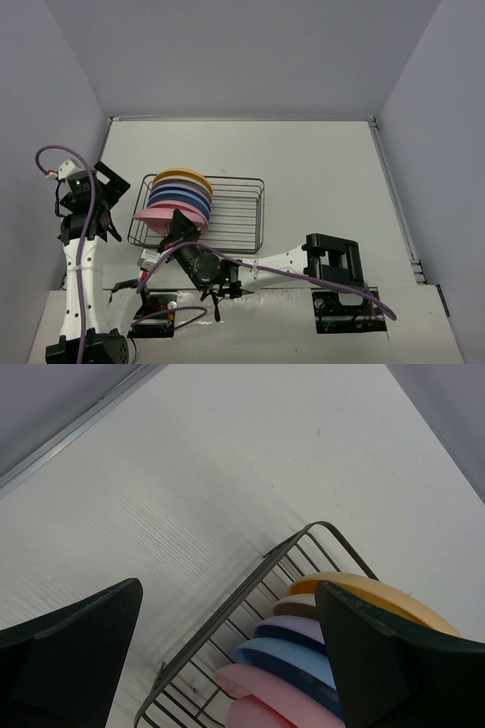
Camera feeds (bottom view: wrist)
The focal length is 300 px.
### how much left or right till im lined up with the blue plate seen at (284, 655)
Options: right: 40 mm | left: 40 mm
right: 40 mm

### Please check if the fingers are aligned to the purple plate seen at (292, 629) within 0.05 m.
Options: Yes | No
No

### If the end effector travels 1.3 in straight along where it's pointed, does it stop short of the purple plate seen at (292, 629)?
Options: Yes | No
No

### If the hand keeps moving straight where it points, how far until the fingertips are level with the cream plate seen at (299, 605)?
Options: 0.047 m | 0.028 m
0.047 m

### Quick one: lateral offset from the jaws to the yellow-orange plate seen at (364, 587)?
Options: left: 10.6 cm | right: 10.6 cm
right: 10.6 cm

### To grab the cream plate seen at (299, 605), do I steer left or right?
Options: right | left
right

